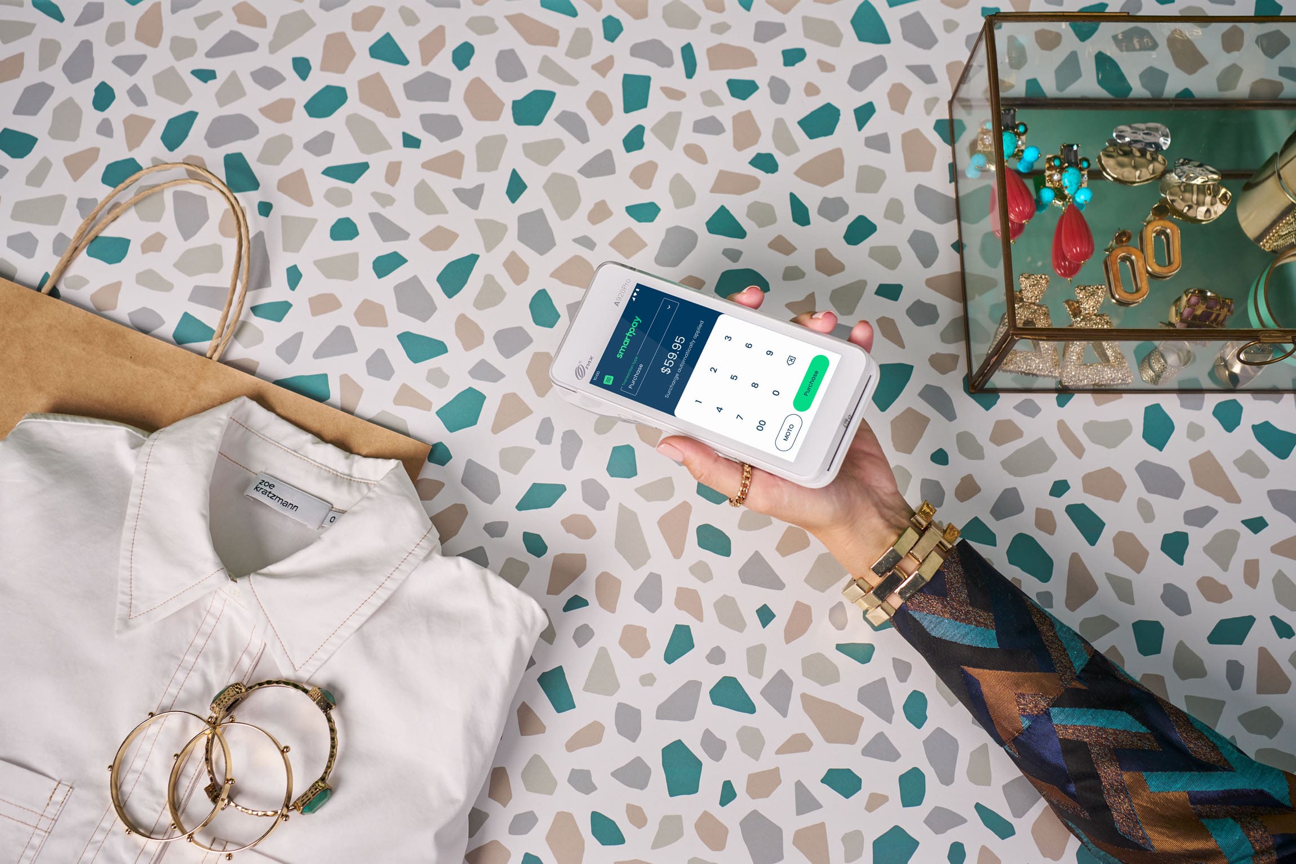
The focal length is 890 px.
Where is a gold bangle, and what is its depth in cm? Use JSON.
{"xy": [118, 765], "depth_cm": 44.5}
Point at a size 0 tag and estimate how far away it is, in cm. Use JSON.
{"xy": [292, 502], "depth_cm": 51.2}
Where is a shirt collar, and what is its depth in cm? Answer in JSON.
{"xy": [291, 582], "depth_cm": 46.6}
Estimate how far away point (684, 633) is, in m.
0.536
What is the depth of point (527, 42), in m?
0.618
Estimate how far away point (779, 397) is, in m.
0.461
